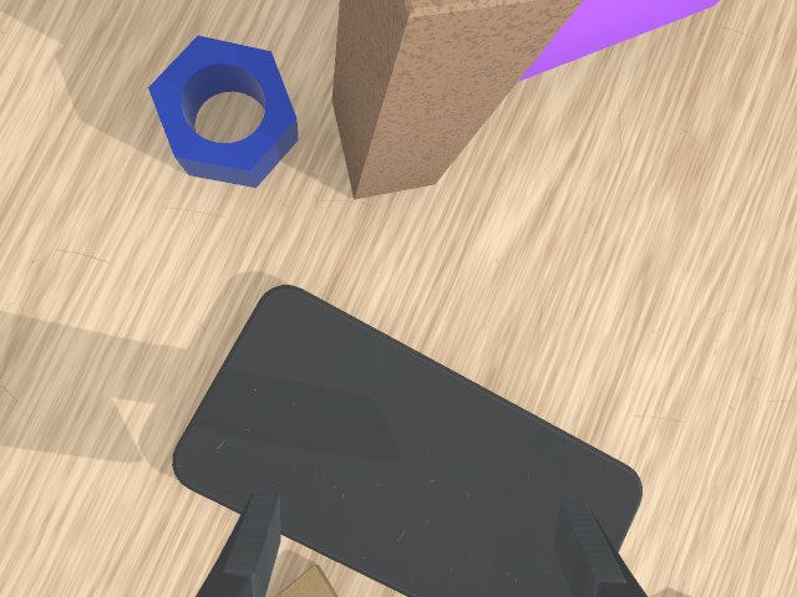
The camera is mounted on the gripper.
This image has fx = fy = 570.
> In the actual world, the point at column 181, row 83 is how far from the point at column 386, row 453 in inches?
Roughly 5.2 in.
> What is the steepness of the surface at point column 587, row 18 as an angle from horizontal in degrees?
Roughly 90°.
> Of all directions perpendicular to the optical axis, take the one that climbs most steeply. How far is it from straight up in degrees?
Roughly 81°.
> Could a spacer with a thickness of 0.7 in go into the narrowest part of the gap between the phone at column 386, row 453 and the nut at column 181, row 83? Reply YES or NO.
YES.
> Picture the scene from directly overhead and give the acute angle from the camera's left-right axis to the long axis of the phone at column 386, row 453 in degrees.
Roughly 28°.
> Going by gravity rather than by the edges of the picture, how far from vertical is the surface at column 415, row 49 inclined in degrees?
Roughly 0°.
